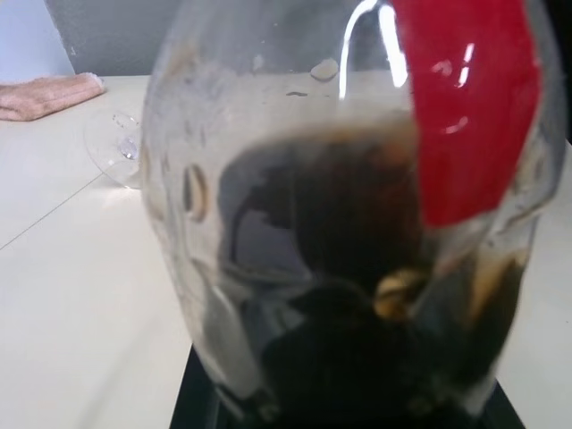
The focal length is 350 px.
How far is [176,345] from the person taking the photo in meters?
0.180

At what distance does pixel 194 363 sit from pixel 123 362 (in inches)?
5.35

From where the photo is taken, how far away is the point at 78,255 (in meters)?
0.247

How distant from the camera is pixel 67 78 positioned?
24.08 inches

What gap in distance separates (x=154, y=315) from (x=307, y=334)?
13.3cm

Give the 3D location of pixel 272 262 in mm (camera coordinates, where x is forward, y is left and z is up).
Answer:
(106, 4, -14)

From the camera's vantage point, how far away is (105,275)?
8.97 inches

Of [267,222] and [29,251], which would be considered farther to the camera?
[29,251]

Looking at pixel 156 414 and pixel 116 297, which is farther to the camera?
pixel 116 297

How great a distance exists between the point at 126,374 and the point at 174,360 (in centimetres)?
2.3

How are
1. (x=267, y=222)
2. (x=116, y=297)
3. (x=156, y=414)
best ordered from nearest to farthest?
(x=267, y=222) → (x=156, y=414) → (x=116, y=297)

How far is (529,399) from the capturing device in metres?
0.146

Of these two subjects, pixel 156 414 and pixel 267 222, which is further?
pixel 156 414

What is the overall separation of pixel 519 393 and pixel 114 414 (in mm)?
173

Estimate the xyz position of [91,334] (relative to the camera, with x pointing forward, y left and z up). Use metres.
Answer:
(0.189, 0.104, -0.064)

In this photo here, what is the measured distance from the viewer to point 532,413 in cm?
14.2

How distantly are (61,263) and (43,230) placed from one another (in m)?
0.056

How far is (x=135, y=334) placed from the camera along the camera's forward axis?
7.37 inches

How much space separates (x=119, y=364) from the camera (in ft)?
0.567

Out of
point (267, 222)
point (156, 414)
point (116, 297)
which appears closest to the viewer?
point (267, 222)

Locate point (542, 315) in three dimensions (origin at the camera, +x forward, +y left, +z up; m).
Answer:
(0.178, -0.129, -0.050)

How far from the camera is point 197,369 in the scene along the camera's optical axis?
0.200ft

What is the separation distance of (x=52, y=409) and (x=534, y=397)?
0.679ft
